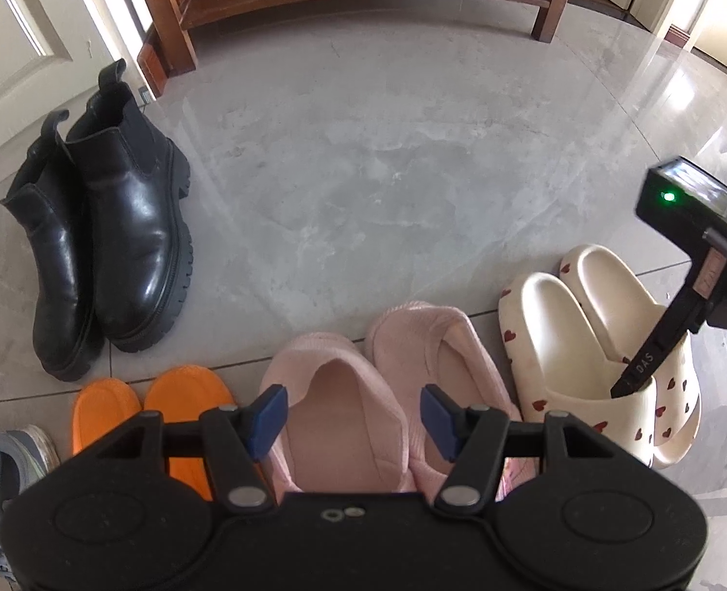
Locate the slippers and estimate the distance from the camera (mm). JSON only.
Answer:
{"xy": [599, 409], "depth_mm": 203}

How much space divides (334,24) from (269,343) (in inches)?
21.36

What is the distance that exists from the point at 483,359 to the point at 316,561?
0.745ft

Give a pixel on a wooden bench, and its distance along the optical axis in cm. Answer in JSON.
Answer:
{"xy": [177, 32], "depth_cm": 38.7}

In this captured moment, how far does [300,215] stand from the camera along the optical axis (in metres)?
0.35

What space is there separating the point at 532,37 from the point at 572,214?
44.0cm

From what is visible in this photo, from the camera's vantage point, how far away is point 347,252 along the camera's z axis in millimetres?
338

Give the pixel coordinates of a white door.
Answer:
[17,47]

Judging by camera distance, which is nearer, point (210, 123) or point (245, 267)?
point (245, 267)

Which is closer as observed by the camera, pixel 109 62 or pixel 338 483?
pixel 338 483

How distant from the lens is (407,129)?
39.7 centimetres

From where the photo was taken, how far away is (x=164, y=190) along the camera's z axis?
31.0 centimetres

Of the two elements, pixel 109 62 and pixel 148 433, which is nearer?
pixel 148 433

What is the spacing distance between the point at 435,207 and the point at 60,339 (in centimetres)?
39.9

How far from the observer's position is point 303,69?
444mm

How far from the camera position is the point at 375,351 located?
28.4 cm

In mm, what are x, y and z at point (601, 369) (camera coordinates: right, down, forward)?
(206, 61, 261)

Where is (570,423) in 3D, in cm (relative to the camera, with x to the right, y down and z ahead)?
(5.7, 3.4, 8.4)

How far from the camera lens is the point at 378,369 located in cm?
27.8

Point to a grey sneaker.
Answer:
(2, 465)

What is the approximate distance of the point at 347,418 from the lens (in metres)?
0.28
